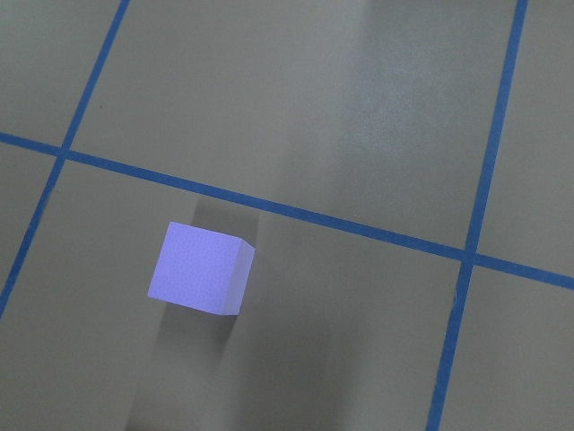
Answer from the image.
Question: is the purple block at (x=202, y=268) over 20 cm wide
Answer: no

